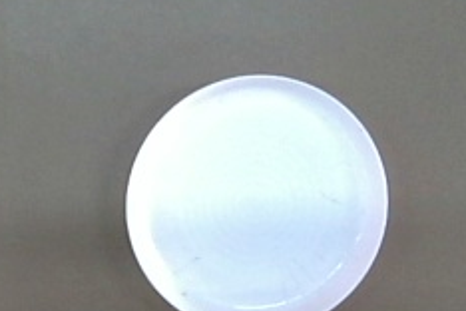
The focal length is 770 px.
| width (the white plate located at (257, 192)) | 18.4 centimetres |
| the white plate located at (257, 192) distance to camera | 55.4 centimetres |
